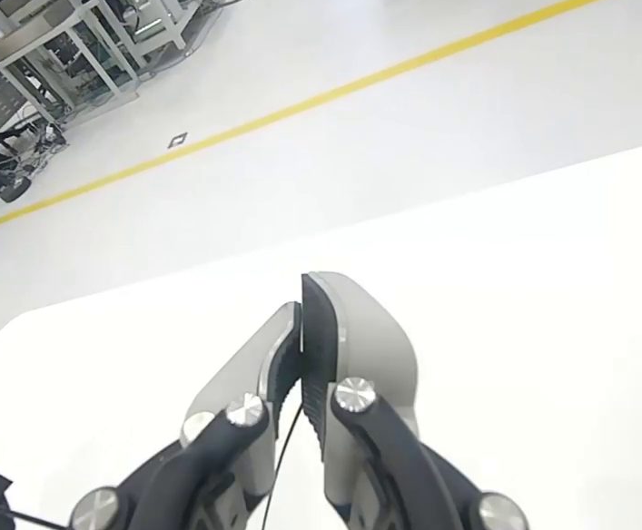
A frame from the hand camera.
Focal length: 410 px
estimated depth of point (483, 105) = 1.544 m
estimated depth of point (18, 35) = 3.115 m
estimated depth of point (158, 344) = 0.392 m
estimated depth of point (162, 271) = 1.635 m
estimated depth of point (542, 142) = 1.314 m
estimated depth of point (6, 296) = 2.028 m
